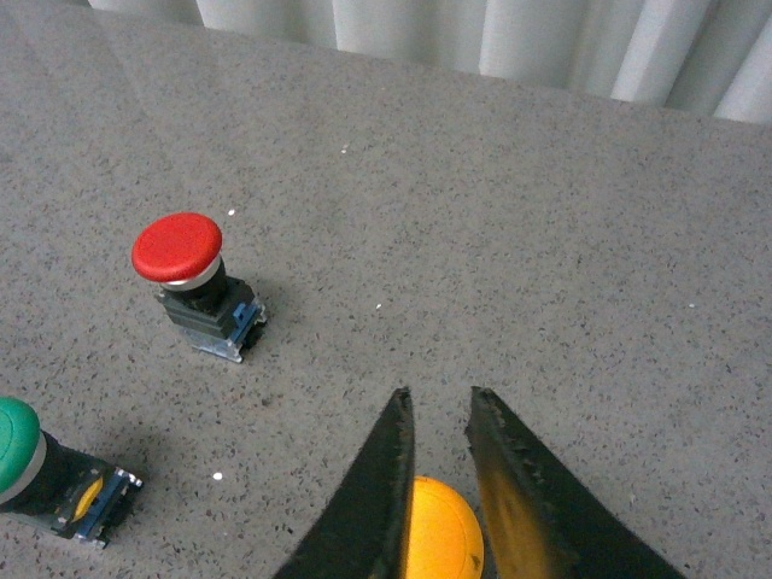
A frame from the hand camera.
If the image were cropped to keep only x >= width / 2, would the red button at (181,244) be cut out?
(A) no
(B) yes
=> (B)
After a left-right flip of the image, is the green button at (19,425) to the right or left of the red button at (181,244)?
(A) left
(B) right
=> (B)
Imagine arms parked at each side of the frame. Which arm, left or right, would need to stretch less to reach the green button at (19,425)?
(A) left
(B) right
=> (A)
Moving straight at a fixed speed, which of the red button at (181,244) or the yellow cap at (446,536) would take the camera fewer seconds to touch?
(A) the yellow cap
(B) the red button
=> (A)
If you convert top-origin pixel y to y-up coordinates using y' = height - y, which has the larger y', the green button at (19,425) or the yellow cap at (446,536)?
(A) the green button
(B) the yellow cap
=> (A)
